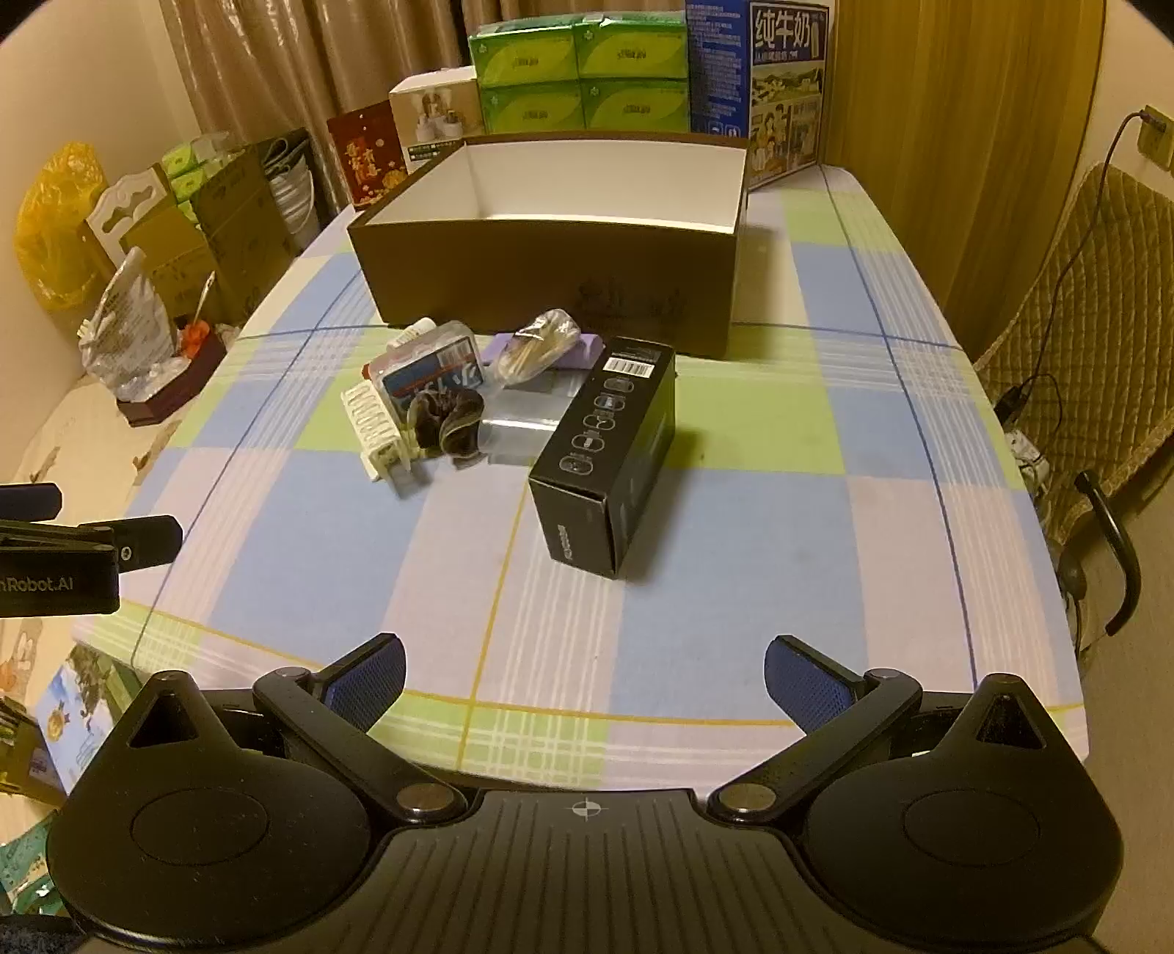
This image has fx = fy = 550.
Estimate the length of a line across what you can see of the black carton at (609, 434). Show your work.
Actual size ≈ 14.7 cm
Endpoints: (558, 562), (647, 341)
Size in the image = √((647 − 558)² + (562 − 341)²) = 238 px
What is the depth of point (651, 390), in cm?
30.8
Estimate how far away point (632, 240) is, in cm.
36.6
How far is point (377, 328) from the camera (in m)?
0.52
